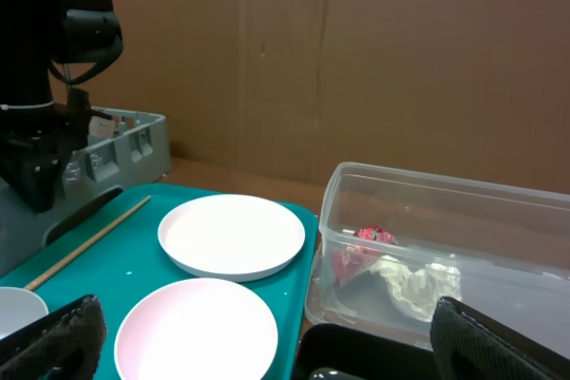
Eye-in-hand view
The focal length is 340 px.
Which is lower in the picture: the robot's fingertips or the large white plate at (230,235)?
The robot's fingertips are lower in the picture.

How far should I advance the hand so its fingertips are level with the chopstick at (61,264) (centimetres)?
Looks like 24.1 cm.

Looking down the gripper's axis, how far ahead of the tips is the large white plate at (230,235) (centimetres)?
31.4 cm in the pointing direction.

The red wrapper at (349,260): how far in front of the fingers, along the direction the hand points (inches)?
That'd be 7.1 in.

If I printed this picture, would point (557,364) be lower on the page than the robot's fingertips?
Yes.

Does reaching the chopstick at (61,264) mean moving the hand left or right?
Confirmed: left.

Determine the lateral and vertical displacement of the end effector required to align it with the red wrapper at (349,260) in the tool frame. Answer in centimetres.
In gripper coordinates, pointing the fingers straight at the red wrapper at (349,260) calls for a shift of 7.3 cm to the right and 11.3 cm down.

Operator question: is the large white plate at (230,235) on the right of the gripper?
no

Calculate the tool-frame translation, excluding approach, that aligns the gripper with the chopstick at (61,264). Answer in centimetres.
To line the gripper up with the chopstick at (61,264) in its own frame, it should move 23.3 cm to the left and 16.6 cm down.

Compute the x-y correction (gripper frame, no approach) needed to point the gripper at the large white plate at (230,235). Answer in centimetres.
You'd move 4.9 cm to the left and 17.3 cm down.

